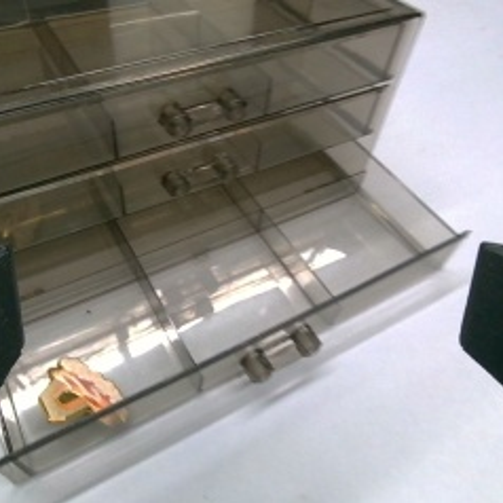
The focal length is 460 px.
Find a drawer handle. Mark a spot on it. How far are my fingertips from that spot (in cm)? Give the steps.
Where the fingertips would meet: pixel (252, 261), depth ≈ 11.2 cm
Drawer handle: pixel (178, 119), depth ≈ 17.6 cm
Ahead = object depth - fingertip depth = 17.6 - 11.2 = 6.4 cm
Right of the fingertips ≈ -2.3 cm
Down from the fingertips ≈ -5.4 cm
Straight-line distance = √(ahead² + right² + down²) = √(6.4² + (-2.3)² + (-5.4)²) = 8.7 cm
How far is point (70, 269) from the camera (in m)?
0.233
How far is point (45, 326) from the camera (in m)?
0.213
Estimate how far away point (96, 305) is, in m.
0.221
